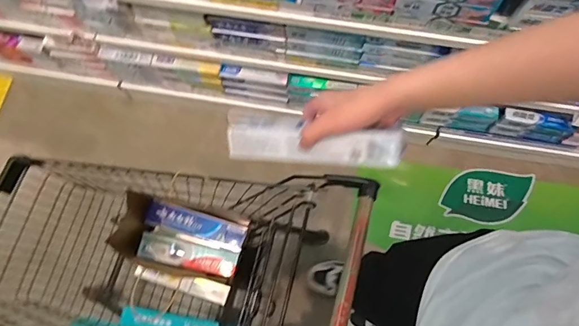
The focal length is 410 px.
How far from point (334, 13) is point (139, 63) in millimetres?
742

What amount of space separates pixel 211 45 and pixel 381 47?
521mm

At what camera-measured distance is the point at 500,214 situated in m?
1.551

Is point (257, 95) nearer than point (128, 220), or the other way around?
point (128, 220)

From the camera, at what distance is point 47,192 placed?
1016 mm

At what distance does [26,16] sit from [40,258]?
0.847 meters

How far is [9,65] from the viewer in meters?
1.657

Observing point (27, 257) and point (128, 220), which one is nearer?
point (128, 220)

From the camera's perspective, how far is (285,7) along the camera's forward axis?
1.079 m

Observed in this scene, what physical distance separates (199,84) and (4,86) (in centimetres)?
85.3

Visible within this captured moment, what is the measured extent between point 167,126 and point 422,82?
1441 mm

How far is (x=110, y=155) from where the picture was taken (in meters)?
1.666

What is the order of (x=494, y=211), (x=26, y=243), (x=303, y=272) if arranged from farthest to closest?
(x=494, y=211) → (x=303, y=272) → (x=26, y=243)

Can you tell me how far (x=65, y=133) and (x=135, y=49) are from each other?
21.48 inches

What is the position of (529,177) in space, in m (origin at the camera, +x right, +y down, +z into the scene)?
(0.917, 0.057, 1.582)

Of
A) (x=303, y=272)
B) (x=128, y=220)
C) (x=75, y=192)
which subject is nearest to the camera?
(x=128, y=220)

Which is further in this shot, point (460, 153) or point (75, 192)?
point (460, 153)

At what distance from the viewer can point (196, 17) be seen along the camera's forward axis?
121.3 cm

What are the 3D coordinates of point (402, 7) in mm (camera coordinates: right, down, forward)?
(275, -378, 1005)

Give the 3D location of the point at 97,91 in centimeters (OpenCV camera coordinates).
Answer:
(-80.0, -29.8, 172.6)

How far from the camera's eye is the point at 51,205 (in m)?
1.032

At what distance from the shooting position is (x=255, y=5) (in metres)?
1.091

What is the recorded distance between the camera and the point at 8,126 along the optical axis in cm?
164.2
